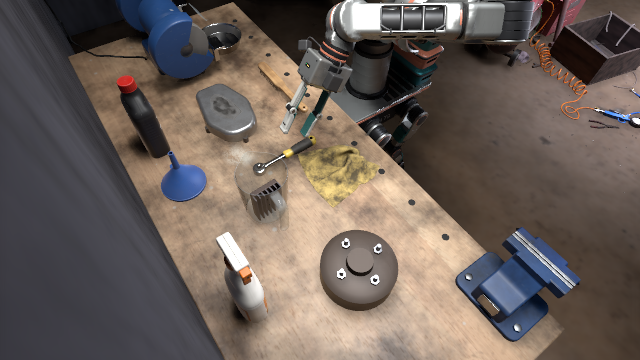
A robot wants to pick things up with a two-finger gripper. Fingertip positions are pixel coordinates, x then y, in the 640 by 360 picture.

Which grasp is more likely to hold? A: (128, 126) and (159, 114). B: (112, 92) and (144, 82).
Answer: B

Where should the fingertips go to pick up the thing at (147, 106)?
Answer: [[115, 94], [144, 86]]

